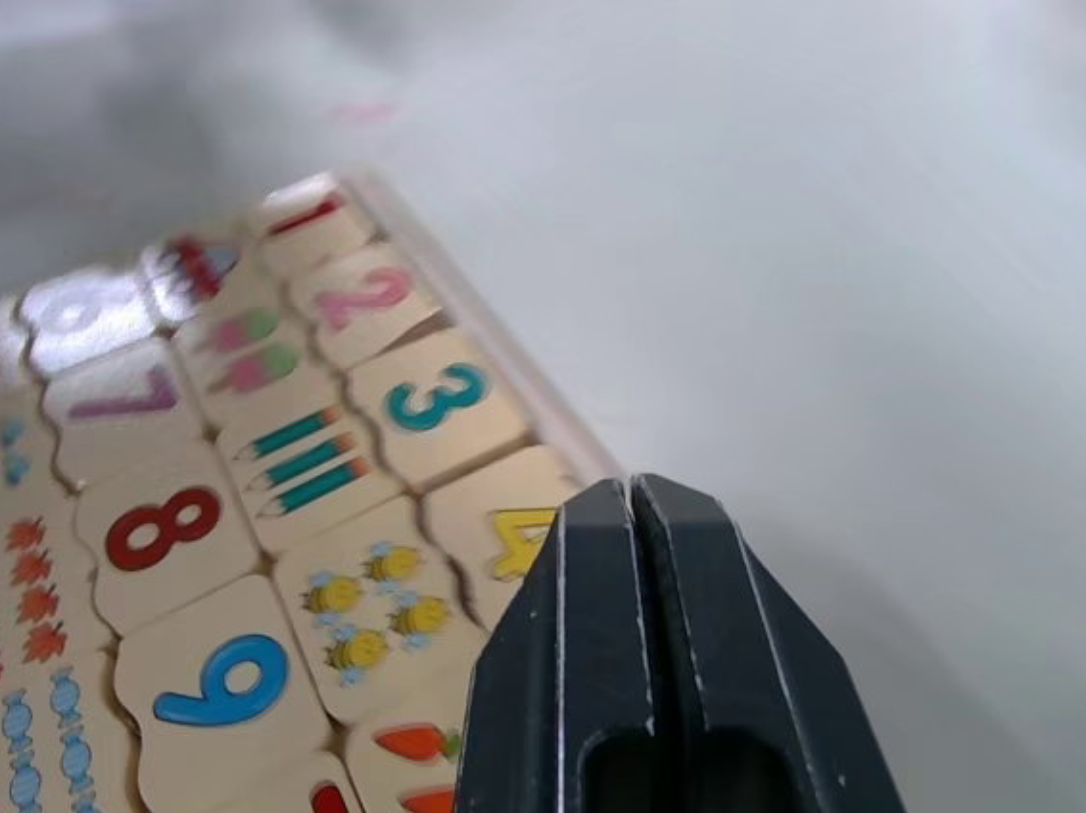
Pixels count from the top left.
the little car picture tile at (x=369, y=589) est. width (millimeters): 27
